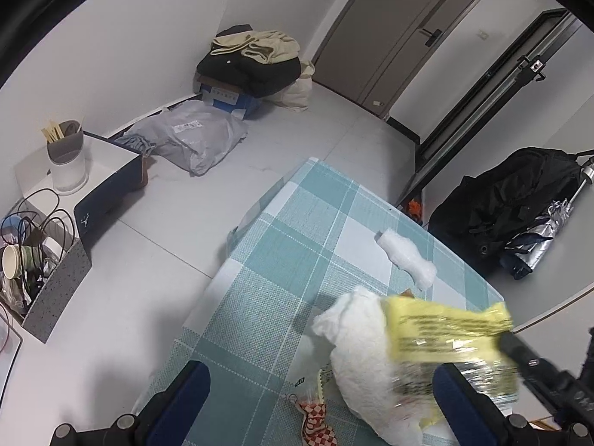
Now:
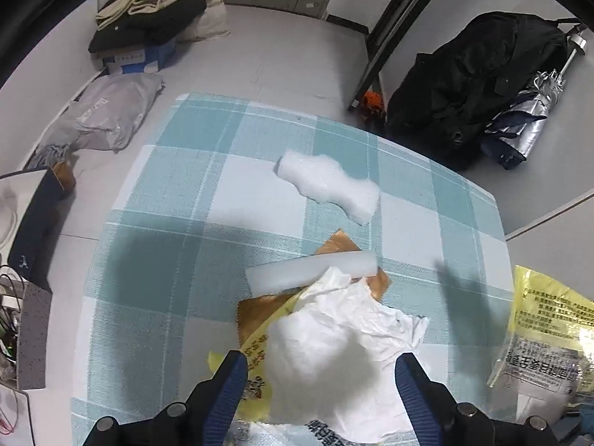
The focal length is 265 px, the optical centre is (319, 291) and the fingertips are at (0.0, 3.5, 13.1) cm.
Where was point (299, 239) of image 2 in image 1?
[387, 286]
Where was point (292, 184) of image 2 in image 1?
[384, 251]
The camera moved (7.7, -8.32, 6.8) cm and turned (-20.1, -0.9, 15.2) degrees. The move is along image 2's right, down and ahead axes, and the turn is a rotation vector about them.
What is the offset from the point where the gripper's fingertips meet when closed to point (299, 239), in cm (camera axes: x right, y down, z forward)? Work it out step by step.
Match in image 1: (387, 286)
Lens distortion: small
With the camera's turn undone = (387, 286) rotated by (20.1, 0.9, -15.2) degrees = (380, 169)
Parallax in x = 380 - 299 = 81 px
Pixels from centre = 380 - 319 = 61 px
Depth = (focal length · move right - pixels from centre · move ahead) / parallax = (265 · 7.7 - 61 · 6.8) / 81 = (2040.5 - 414.8) / 81 = 1625.7 / 81 = 20.1 cm
Right of the camera = (x - centre x) · depth / focal length = (299 - 319) · 20.1 / 265 = -1.5 cm
Down from the camera = (y - centre y) · depth / focal length = (239 - 291) · 20.1 / 265 = -3.9 cm
From the fingertips = (right, down, depth) - fingertips = (-1.5, -3.9, 20.1) - (0.0, 3.5, 13.1) = (-1.5, -7.4, 7.0) cm
Is that point where the fingertips would close? no
